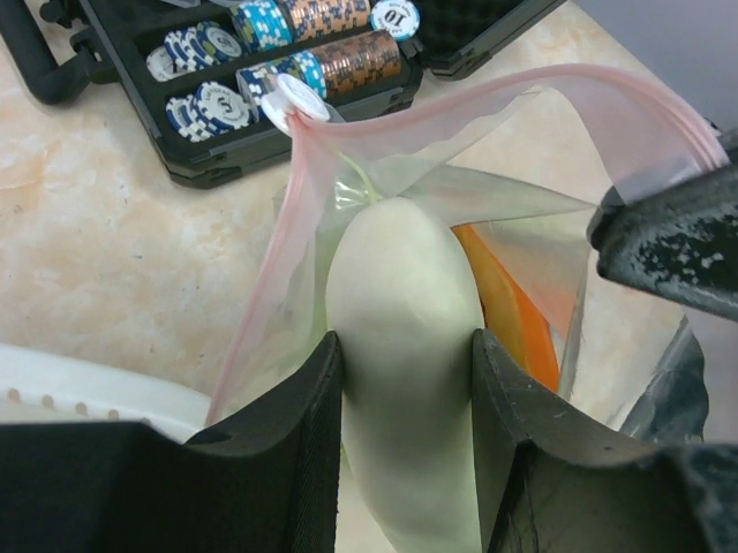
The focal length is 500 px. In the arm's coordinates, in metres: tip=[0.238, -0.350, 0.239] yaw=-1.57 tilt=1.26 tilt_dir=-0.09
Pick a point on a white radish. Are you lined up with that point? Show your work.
White radish: at (403, 298)
Spot straight below the gripper: (412, 341)
Gap right in the picture ~ -0.008 m
Gap up in the picture ~ 0.005 m
Picture right, in the arm's axes = (cos(yaw), sin(yaw)) = (cos(-1.57), sin(-1.57)) = (0.001, -1.000)
Picture up, in the arm's axes = (-sin(yaw), cos(yaw)) = (1.000, 0.001)
Move = gap right * picture right + gap up * picture up = -0.008 * (0.001, -1.000) + 0.005 * (1.000, 0.001) = (0.005, 0.008) m
Goal = tip + move = (0.238, -0.350) + (0.005, 0.008) = (0.243, -0.342) m
Length of the move = sqrt(0.005**2 + 0.008**2) = 0.009 m
Lined up (within 0.02 m)? 0.009 < 0.02, so yes
